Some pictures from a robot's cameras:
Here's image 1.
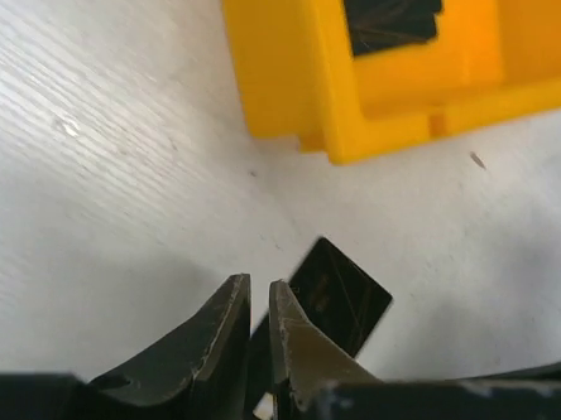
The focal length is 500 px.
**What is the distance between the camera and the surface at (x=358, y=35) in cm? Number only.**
21.7

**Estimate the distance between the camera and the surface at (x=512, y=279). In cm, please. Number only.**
27.4

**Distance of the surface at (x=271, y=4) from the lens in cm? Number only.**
15.7

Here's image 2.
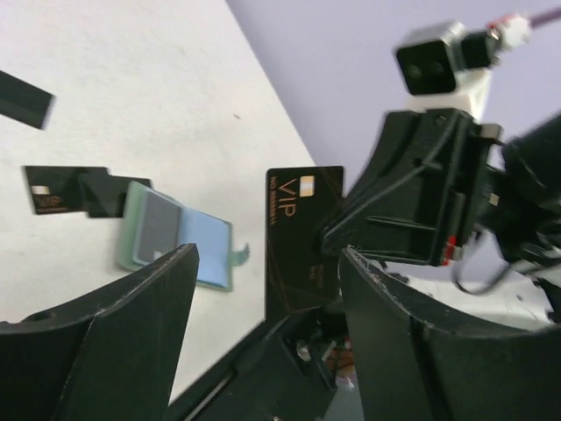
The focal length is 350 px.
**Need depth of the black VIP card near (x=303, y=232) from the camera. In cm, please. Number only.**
19.1

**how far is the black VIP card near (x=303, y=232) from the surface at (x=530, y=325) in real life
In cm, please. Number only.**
40.2

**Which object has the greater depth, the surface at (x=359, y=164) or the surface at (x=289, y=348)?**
surface at (x=359, y=164)

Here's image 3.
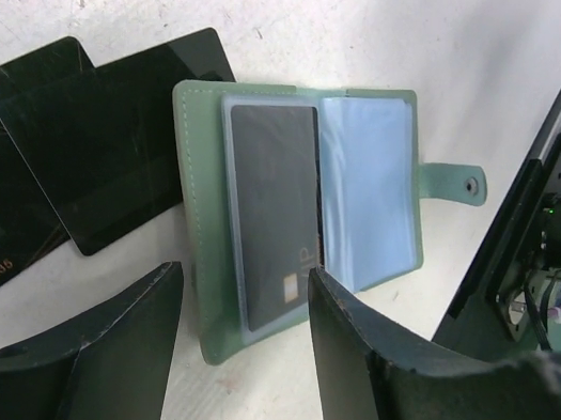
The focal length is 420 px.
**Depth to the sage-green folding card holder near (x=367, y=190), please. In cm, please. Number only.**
21.4

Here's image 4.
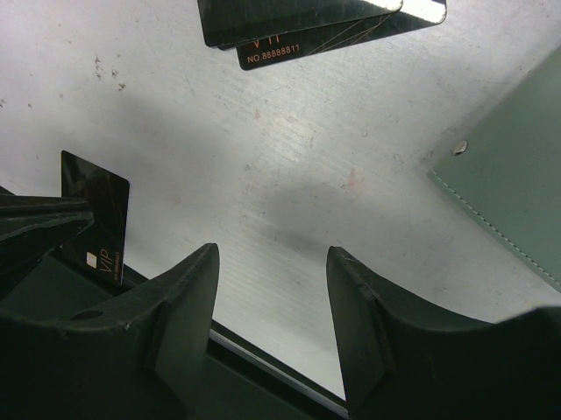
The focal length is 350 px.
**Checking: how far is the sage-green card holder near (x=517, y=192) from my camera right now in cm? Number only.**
13.2

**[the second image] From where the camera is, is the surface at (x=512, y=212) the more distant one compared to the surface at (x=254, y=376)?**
No.

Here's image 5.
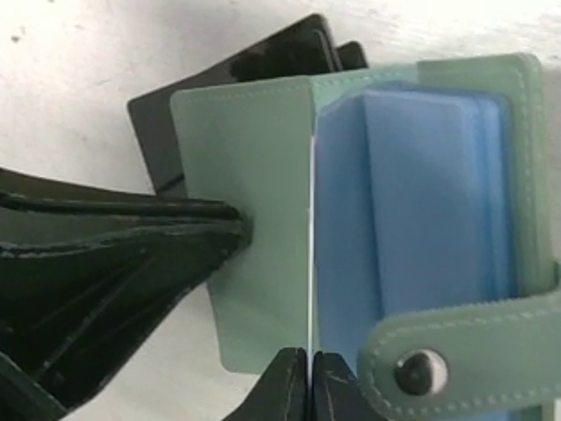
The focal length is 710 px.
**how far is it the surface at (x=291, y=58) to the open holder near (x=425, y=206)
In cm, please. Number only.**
8.2

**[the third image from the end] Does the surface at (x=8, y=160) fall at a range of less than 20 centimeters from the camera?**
Yes.

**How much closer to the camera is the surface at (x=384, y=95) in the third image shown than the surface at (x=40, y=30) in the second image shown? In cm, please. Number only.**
18.6

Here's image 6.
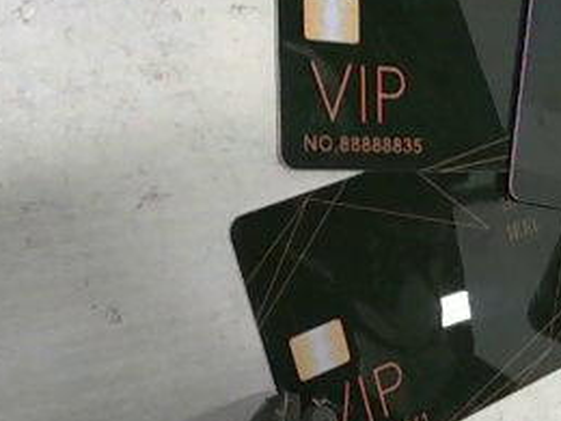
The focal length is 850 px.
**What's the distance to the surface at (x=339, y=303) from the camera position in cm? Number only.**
15.4

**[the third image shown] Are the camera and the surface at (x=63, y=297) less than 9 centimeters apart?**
No.

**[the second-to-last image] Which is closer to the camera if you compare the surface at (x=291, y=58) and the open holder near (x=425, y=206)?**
open holder near (x=425, y=206)

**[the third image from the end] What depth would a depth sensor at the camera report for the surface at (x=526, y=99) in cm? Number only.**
12.4

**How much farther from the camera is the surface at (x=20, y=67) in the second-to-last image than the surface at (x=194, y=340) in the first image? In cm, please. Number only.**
19.7

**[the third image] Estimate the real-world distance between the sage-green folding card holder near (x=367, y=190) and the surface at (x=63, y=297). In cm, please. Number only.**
14.5

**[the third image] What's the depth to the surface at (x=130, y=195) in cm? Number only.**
14.6

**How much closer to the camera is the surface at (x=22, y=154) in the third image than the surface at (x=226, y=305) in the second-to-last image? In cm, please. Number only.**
13.3

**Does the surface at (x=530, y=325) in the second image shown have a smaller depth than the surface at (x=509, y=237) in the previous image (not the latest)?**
No.

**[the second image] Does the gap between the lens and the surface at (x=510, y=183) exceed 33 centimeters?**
No.

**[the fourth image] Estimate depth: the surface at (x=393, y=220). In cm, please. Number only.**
15.9

